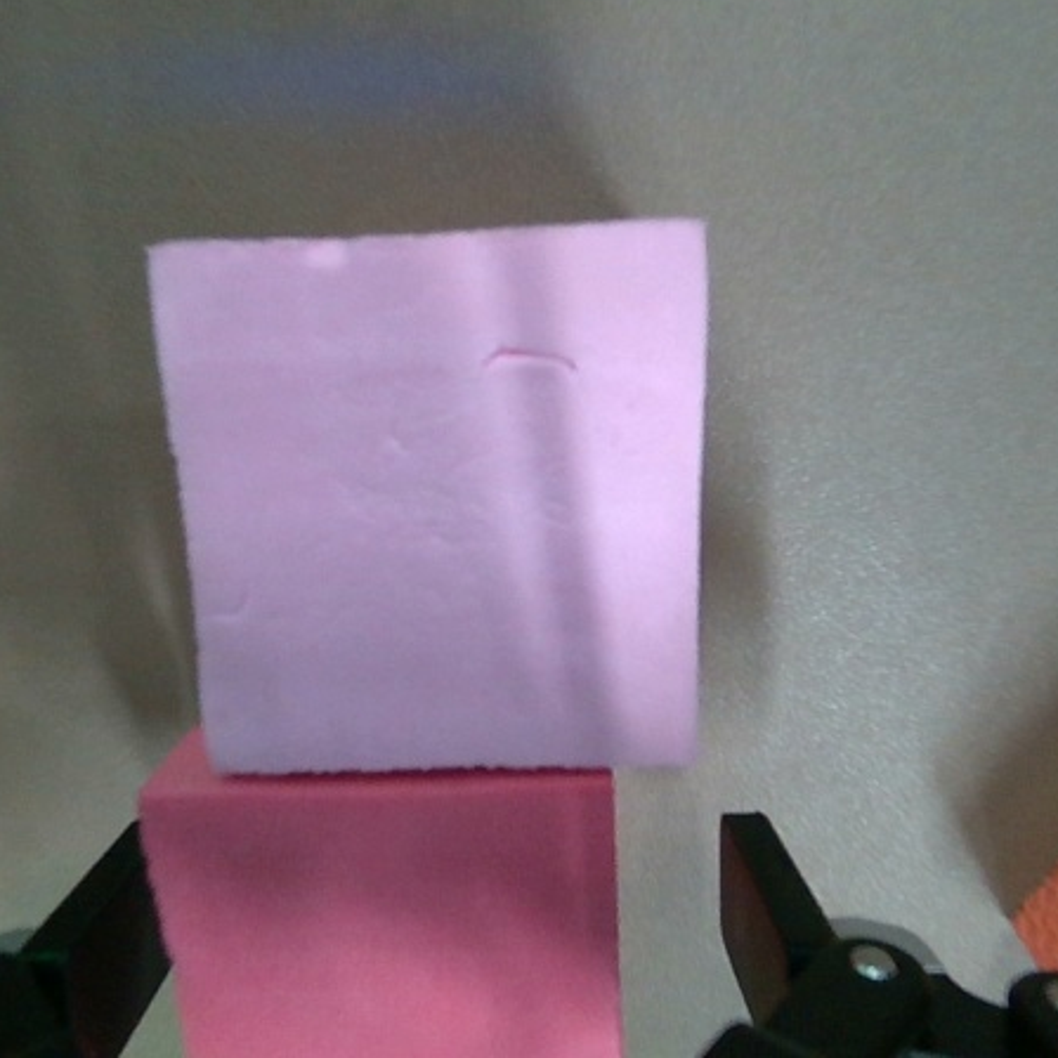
Do you know how wide the pink block located at <438, 433> is? about 6 cm
How far is the pink block located at <438, 433> from the skewed red block located at <426, 915>? about 6 cm
